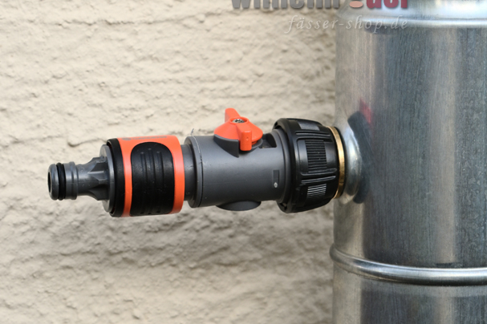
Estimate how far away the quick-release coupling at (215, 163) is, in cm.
76.3
